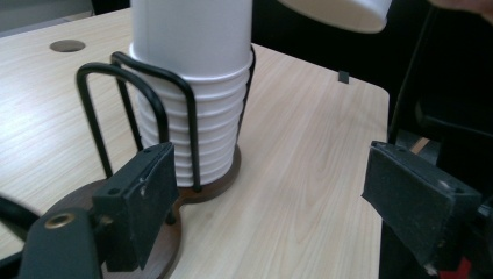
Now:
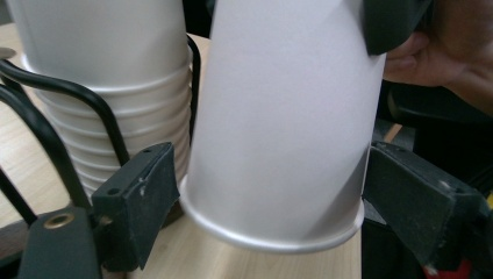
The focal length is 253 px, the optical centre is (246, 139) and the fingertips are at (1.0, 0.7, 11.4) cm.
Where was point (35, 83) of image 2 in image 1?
[143, 69]
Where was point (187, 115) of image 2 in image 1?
[241, 106]
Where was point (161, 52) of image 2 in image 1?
[234, 50]
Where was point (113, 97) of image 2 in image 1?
[196, 84]
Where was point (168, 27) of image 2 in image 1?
[242, 27]
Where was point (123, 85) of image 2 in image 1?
[205, 76]
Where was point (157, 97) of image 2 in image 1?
[226, 87]
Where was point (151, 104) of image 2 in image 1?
[221, 92]
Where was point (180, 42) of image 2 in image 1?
[247, 44]
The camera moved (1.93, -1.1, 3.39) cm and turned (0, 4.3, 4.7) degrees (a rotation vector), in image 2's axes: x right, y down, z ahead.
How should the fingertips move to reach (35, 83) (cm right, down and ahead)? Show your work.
Same point in image 1: (143, 69)
Lens distortion: small
With the camera's turn undone = (143, 69) rotated by (0, -4.3, -4.7) degrees = (114, 76)
Shift in x = 114 - 35 = 79 px
Pixels from centre = 114 - 246 = -132 px
Depth = (focal length * move right - pixels from centre * move ahead) / shift = (253 * 1.93 - (-132) * 3.39) / 79 = (488.29 - (-447.48)) / 79 = 935.77 / 79 = 11.8 cm
Right of the camera: about -10.0 cm
Down from the camera: about -2.7 cm
From the fingertips = (right, down, depth) - fingertips = (-10.0, -2.7, 11.8) - (1.0, 0.7, 11.4) = (-11.0, -3.4, 0.4) cm
Is that point where the fingertips would close? no
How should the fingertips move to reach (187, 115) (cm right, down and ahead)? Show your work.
Same point in image 1: (241, 106)
Lens distortion: small
With the camera's turn undone = (241, 106) rotated by (0, -4.3, -4.7) degrees = (219, 107)
Shift in x = 219 - 187 = 32 px
Pixels from centre = 219 - 246 = -27 px
Depth = (focal length * move right - pixels from centre * move ahead) / shift = (253 * 1.93 - (-27) * 3.39) / 32 = (488.29 - (-91.53)) / 32 = 579.82 / 32 = 18.1 cm
Right of the camera = (x - centre x) * depth / focal length = (187 - 246) * 18.1 / 253 = -4.2 cm
Down from the camera = (y - centre y) * depth / focal length = (115 - 139) * 18.1 / 253 = -1.7 cm
From the fingertips = (right, down, depth) - fingertips = (-4.2, -1.7, 18.1) - (1.0, 0.7, 11.4) = (-5.2, -2.4, 6.7) cm
Is that point where the fingertips would close? no
